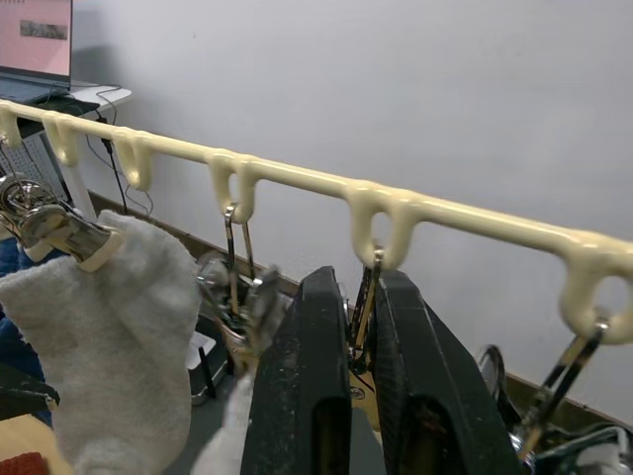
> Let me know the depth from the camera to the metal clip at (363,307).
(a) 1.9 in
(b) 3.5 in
(b)
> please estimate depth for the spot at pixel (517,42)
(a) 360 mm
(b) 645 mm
(b)
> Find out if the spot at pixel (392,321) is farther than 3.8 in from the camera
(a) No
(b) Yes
(a)
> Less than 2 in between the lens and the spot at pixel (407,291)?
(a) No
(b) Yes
(a)
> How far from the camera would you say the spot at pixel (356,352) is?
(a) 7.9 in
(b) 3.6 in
(b)
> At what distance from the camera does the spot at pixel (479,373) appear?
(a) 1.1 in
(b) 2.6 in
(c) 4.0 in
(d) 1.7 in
(b)
